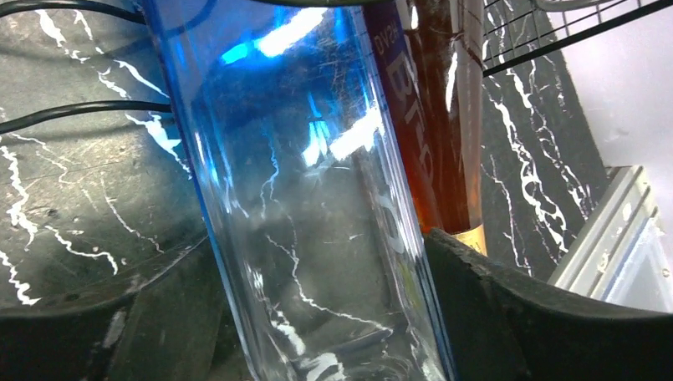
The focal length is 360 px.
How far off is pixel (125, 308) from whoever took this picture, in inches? The depth is 2.9in.
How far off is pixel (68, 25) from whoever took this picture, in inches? I'd estimate 5.4in.
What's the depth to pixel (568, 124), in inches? The camera is 12.9in from pixel (568, 124).
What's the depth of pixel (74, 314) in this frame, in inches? About 2.4in from the camera.
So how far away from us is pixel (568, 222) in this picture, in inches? About 12.5in from the camera.
